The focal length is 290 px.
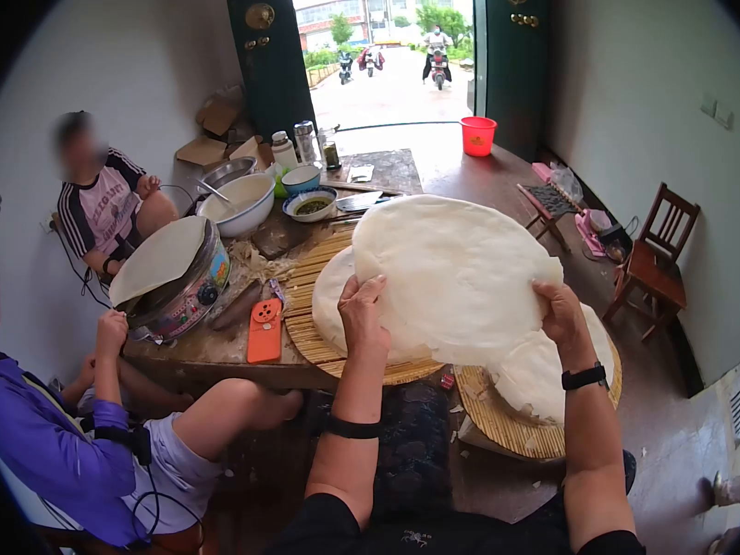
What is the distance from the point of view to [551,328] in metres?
0.372

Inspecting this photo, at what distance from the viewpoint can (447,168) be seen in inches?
75.53

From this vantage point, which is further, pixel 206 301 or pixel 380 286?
pixel 206 301

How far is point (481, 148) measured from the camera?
6.035ft

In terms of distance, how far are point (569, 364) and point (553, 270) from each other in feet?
0.538

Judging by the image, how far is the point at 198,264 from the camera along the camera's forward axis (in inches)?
22.30

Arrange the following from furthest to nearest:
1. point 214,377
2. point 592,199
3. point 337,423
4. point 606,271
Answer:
point 592,199 > point 606,271 > point 214,377 > point 337,423

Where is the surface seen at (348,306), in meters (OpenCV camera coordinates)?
(-0.028, 0.038, 0.368)

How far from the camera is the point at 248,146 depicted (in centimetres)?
190.5

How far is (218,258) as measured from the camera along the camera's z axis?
652mm

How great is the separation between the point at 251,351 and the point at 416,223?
1.391 feet

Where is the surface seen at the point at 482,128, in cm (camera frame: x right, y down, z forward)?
(80.1, -109.8, 175.4)

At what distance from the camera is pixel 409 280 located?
1.346ft

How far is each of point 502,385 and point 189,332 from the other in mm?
769

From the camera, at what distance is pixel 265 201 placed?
878 mm

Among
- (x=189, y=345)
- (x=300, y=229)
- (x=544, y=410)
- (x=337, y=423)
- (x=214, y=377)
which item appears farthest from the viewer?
(x=300, y=229)

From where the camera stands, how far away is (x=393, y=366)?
0.493 m

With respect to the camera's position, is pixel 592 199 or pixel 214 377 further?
pixel 592 199

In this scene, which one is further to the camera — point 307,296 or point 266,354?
point 307,296

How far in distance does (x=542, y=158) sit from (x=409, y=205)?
1.786 m

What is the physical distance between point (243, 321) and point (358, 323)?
0.397 m

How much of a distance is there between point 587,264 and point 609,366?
0.835 metres

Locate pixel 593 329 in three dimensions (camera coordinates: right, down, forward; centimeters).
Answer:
(55.2, 13.0, 53.5)
